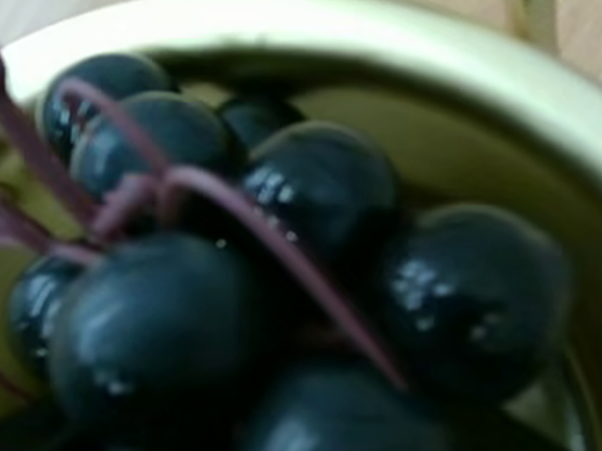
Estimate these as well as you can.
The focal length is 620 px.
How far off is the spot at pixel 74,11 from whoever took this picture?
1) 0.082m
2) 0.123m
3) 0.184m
3
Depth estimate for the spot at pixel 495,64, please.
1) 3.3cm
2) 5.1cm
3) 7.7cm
3
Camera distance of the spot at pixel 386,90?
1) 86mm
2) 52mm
1
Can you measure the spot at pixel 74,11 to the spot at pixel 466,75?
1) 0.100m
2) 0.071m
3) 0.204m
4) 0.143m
4
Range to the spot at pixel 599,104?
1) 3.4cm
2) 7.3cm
2
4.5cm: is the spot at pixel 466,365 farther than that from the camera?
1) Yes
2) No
1
